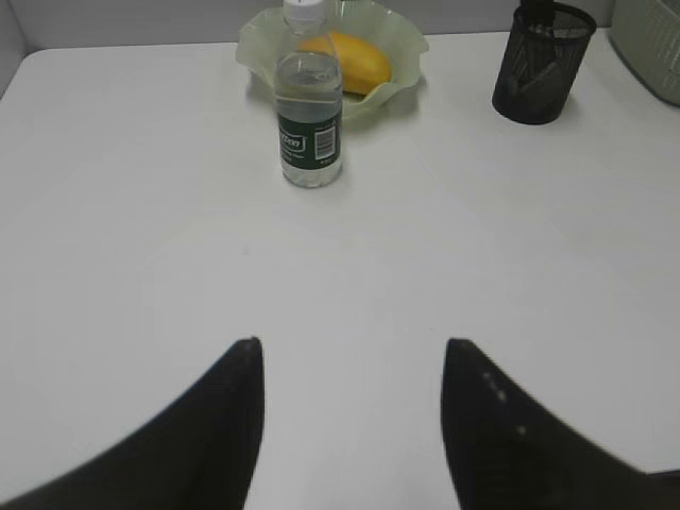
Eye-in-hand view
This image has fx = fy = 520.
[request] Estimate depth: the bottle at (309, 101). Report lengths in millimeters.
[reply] 437 mm
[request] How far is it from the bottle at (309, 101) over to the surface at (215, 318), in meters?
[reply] 0.193 m
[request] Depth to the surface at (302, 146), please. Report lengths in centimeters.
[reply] 46.6 cm
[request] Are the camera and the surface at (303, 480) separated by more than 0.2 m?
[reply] yes
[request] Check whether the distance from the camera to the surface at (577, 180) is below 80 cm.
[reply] yes
